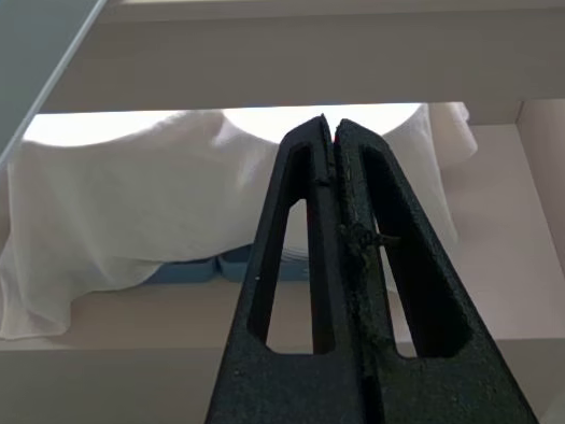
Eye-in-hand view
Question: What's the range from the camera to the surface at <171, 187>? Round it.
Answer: 29 inches.

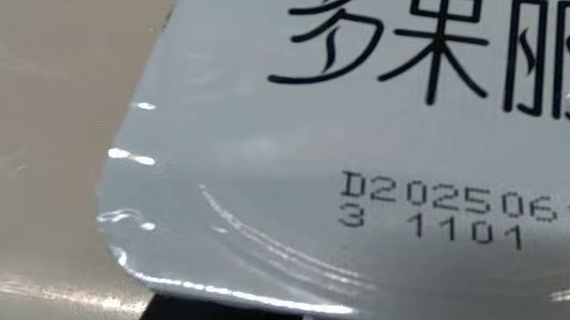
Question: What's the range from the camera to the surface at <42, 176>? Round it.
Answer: 6 inches.

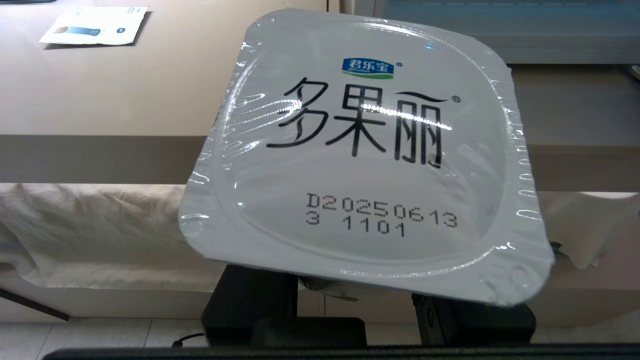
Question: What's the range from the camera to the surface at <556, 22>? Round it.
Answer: 15 inches.

